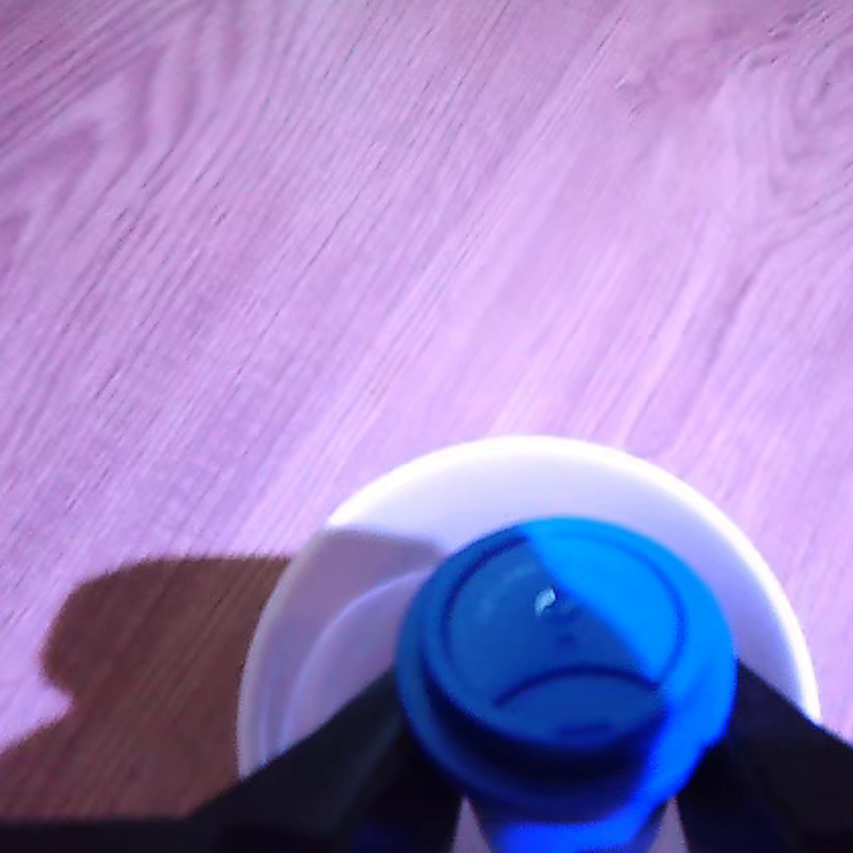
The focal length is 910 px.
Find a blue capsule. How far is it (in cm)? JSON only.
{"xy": [566, 645], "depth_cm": 8.4}
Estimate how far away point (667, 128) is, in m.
0.28
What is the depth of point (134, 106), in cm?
27.1
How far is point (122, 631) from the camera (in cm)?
20.6
